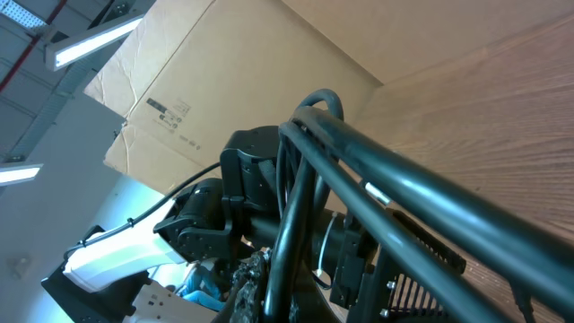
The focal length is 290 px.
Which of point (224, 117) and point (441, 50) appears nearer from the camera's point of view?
point (441, 50)

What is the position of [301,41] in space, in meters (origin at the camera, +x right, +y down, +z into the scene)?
(0.063, -0.425, 1.047)

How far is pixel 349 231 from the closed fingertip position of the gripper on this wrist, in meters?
0.154

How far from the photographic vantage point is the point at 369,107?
1050 mm

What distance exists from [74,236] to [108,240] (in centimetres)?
351.1

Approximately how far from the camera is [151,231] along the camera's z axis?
305 millimetres

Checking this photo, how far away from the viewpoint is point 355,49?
0.963 m

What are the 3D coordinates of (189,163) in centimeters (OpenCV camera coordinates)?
(-31.8, 1.3, 97.8)

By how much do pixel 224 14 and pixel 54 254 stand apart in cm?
342.7

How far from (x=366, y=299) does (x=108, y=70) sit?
103.2 cm

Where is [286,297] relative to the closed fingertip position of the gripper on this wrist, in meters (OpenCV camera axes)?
(0.001, -0.002, -0.025)

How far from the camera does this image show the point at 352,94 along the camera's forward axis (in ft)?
3.614

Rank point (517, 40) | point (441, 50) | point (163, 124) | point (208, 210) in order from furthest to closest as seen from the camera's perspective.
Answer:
point (163, 124) > point (441, 50) > point (517, 40) > point (208, 210)

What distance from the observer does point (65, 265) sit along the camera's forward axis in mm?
368

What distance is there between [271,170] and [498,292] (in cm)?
33.5

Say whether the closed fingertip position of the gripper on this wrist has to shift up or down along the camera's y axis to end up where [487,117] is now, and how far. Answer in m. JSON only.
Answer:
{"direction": "up", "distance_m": 0.111}

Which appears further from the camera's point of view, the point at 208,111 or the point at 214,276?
the point at 214,276

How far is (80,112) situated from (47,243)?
4.729 ft

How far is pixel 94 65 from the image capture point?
9.720 feet

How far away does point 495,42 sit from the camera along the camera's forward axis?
0.617m

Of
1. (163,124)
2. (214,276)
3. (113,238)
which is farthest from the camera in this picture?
(214,276)

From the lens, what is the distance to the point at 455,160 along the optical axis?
540 mm

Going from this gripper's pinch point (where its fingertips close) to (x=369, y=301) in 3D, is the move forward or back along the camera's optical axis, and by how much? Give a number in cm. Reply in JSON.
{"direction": "forward", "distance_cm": 10.4}

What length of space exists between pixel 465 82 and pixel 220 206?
2.027 feet

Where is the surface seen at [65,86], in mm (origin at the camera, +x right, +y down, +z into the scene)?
(-2176, -728, 2864)

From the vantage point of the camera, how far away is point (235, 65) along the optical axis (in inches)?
39.40

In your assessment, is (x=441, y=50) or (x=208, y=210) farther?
(x=441, y=50)
